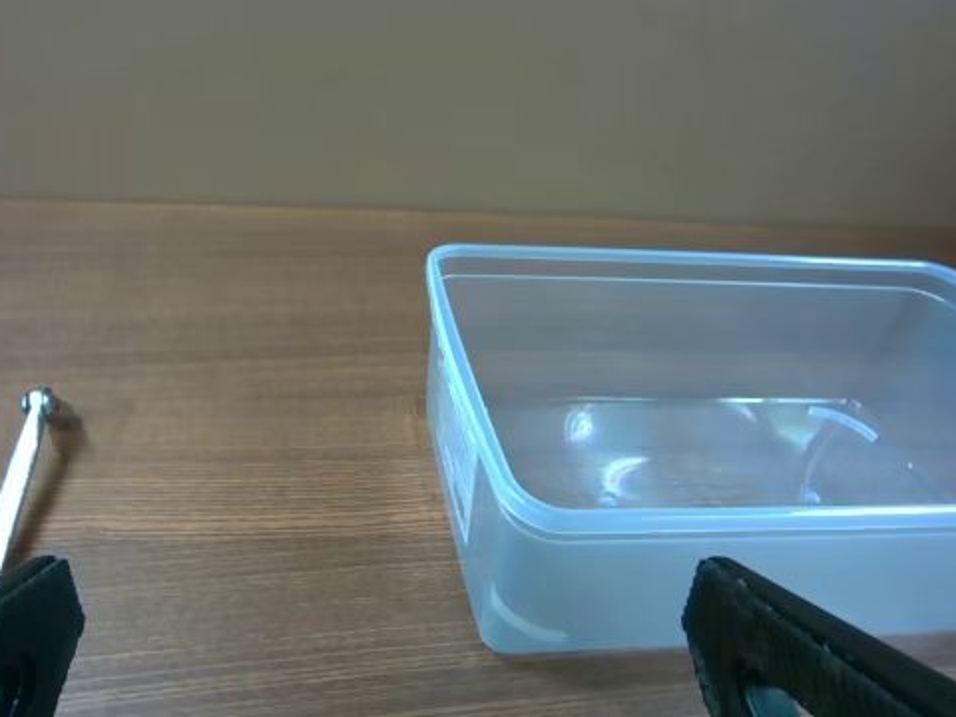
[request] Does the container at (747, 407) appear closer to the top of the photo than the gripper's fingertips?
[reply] yes
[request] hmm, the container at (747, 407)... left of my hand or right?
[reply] right
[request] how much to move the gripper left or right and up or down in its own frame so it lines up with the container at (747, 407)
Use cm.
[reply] 22.5 centimeters to the right, 13.2 centimeters down
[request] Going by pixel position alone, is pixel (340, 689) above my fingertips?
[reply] no
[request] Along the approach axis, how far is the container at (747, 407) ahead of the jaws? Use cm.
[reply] ~27.9 centimeters
